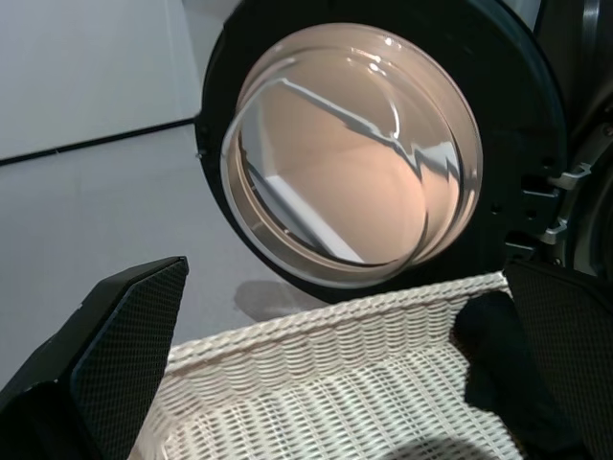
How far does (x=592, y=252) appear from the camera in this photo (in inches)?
15.18

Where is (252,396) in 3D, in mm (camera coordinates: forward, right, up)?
(319, -45, -137)

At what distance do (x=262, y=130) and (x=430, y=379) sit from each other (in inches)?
12.04

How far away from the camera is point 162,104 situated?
1758 millimetres

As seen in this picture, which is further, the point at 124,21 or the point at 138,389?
the point at 124,21

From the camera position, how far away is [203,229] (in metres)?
1.133

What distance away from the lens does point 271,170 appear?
43.7 cm

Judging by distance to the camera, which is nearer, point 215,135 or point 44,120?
point 215,135

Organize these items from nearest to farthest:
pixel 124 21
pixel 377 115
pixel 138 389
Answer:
pixel 138 389
pixel 377 115
pixel 124 21

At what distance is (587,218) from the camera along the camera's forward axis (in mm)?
380

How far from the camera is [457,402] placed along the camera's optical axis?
330mm

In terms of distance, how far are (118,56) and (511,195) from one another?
1721mm

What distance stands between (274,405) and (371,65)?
31.2 centimetres

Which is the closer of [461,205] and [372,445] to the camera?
[372,445]

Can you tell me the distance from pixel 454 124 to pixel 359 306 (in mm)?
190

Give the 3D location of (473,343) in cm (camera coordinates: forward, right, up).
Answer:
(34.4, 15.5, -10.0)

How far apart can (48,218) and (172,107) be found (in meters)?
0.804

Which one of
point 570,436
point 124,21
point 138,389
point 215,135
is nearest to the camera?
point 138,389

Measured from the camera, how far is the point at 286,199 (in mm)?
448

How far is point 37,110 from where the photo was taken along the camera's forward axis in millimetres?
1568

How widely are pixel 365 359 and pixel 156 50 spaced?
1714 millimetres

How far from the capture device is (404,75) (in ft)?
1.108

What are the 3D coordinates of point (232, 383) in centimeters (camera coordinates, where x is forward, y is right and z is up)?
(30.8, -6.0, -12.2)
